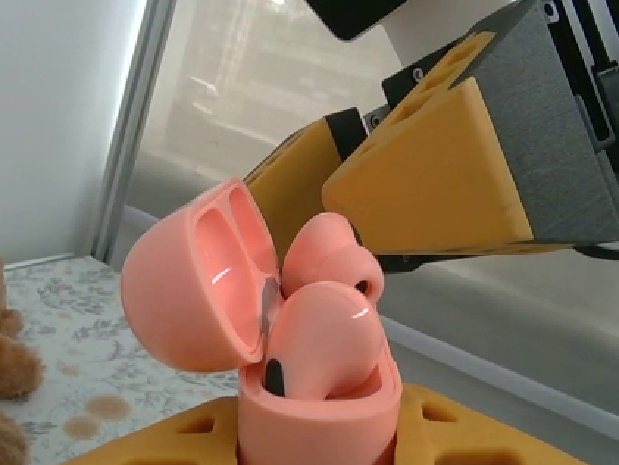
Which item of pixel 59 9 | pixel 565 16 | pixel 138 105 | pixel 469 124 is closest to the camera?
pixel 469 124

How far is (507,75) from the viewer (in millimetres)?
120

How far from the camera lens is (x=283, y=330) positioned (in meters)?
0.076

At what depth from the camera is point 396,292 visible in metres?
0.818

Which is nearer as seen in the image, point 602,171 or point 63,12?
point 602,171

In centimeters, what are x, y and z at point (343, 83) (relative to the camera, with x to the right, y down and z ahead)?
(4.7, -20.9, 80.5)

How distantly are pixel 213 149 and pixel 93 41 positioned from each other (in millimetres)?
229

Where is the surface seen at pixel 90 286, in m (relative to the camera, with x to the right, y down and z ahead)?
(-0.294, 0.072, 0.775)

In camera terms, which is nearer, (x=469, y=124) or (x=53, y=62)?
(x=469, y=124)

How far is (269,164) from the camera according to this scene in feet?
0.620

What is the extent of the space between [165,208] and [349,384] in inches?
35.48

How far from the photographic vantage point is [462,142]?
114 mm

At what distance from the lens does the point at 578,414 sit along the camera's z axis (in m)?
0.741

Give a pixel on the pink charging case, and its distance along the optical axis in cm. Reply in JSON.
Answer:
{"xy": [315, 451], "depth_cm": 6.9}

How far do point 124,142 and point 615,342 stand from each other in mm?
731

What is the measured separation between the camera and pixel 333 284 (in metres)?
0.077

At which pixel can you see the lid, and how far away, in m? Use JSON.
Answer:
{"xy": [194, 278], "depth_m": 0.067}

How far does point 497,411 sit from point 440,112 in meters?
0.749

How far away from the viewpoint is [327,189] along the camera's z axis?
123mm
